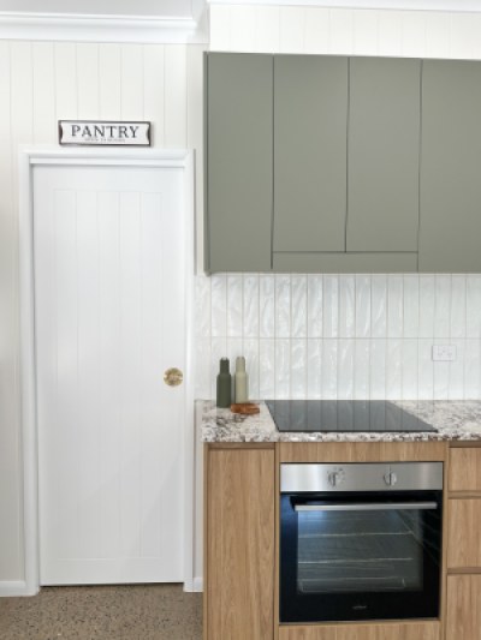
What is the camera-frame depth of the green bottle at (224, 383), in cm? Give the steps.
Edges: (224, 357), (224, 408)
True size across the view ≈ 22.9 cm
Size in pixels = 408 - 357 = 51 px
Focal length ≈ 570 px
Distance = focal length × true size / size in pixels = 570 × 22.9 / 51 = 255.9 cm
